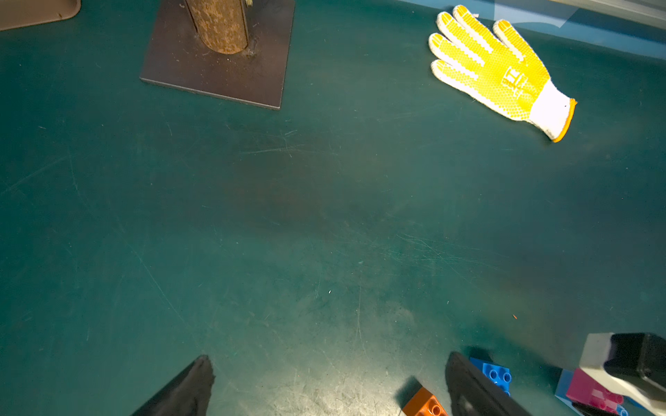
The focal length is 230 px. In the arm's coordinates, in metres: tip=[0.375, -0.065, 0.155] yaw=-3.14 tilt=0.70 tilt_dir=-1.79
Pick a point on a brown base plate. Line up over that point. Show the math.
Brown base plate: at (216, 79)
Where the gripper would land: (303, 303)
Offset right in the picture: about -0.103 m
Offset up in the picture: about 0.227 m
Picture right, in the arm's axes = (cos(yaw), sin(yaw)) = (cos(-3.14), sin(-3.14)) = (-1.000, -0.002)
Picture up, in the arm's axes = (-sin(yaw), cos(yaw)) = (0.002, -1.000)
Move = offset right * picture right + offset up * picture up = -0.103 * (-1.000, -0.002) + 0.227 * (0.002, -1.000) = (0.103, -0.227) m
Goal = tip + move = (0.375, -0.065) + (0.103, -0.227) = (0.478, -0.292) m
Distance to move = sqrt(0.103^2 + (-0.227)^2) = 0.249 m
Lined up to begin with (within 0.02 m)? 0.249 >= 0.02, so no
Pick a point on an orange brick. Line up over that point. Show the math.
Orange brick: at (425, 403)
Where the gripper would land: (303, 303)
Offset right in the picture: about 0.114 m
Offset up in the picture: about -0.084 m
Picture right, in the arm's axes = (cos(yaw), sin(yaw)) = (cos(-3.14), sin(-3.14)) = (-1.000, -0.002)
Picture up, in the arm's axes = (-sin(yaw), cos(yaw)) = (0.002, -1.000)
Move = offset right * picture right + offset up * picture up = 0.114 * (-1.000, -0.002) + (-0.084) * (0.002, -1.000) = (-0.114, 0.084) m
Goal = tip + move = (0.375, -0.065) + (-0.114, 0.084) = (0.261, 0.019) m
Distance to move = sqrt((-0.114)^2 + 0.084^2) = 0.142 m
Lined up to begin with (within 0.02 m)? 0.142 >= 0.02, so no
